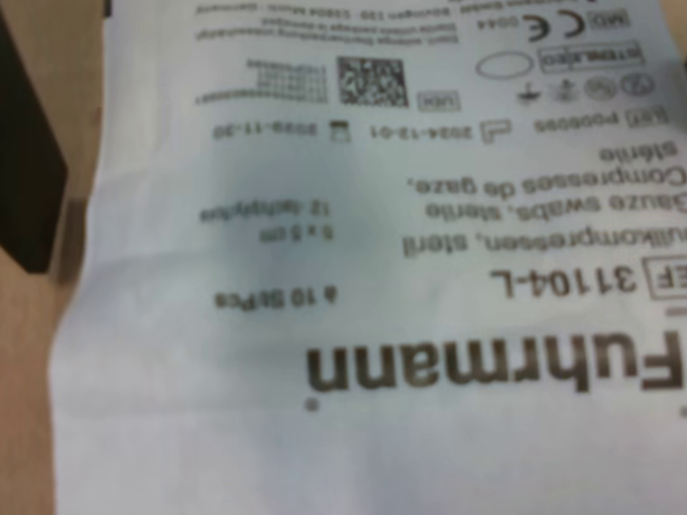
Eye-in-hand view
Operator: What's the z-distance of pixel (30,375) from the camera?
[a] 2 in [b] 1 in [c] 4 in [d] 9 in
Robot: c
Operator: Let me know the depth of pixel (41,60).
[a] 12 in [b] 5 in
Robot: b
Operator: Checking: how far is pixel (87,132) from my camera right now?
[a] 7 in [b] 5 in [c] 4 in
Robot: b
Operator: Could you estimate how far pixel (93,56) is from the camera?
[a] 3 in [b] 2 in [c] 5 in [d] 4 in
Robot: c
Operator: Find the depth of pixel (63,60).
[a] 17 in [b] 29 in [c] 9 in [d] 5 in
Robot: d
